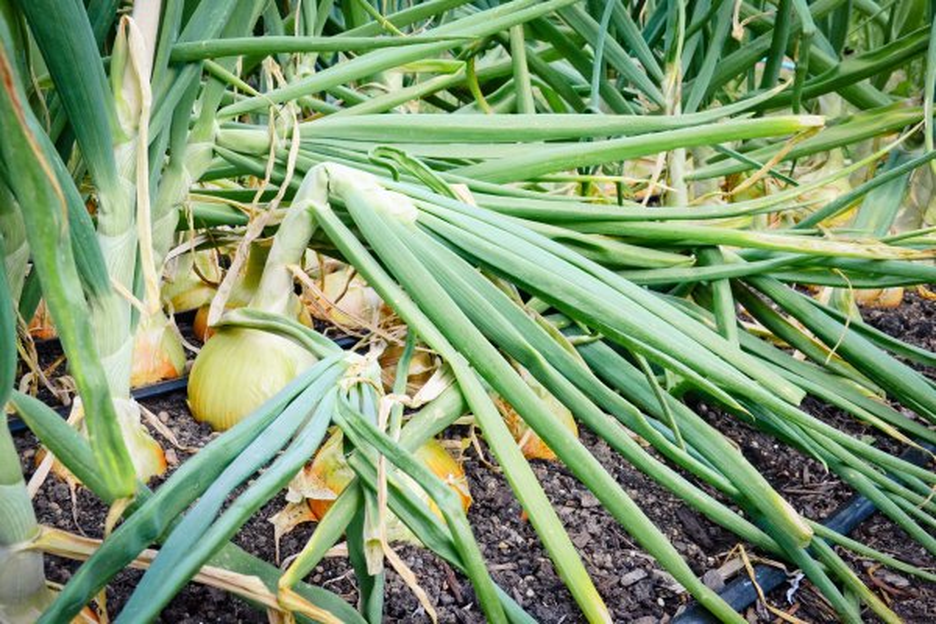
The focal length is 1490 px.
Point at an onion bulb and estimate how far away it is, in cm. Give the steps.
Location: (242, 373)
Opposite edges: (189, 404), (295, 343)
Size in pixels = sqrt((295 - 189)^2 + (404 - 343)^2) = 122 px
True size ≈ 7.5 cm
Distance from the camera = focal length * true size / size in pixels = 1490 * 7.5 / 122 = 91.6 cm
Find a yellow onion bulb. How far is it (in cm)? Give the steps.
Location: (340, 475)
Opposite edges: (290, 481), (464, 473)
Size in pixels = sqrt((464 - 290)^2 + (481 - 473)^2) = 174 px
True size ≈ 10.1 cm
Distance from the camera = focal length * true size / size in pixels = 1490 * 10.1 / 174 = 86.5 cm
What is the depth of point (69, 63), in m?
0.726
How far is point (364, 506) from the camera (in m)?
0.770
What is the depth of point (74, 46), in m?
0.719
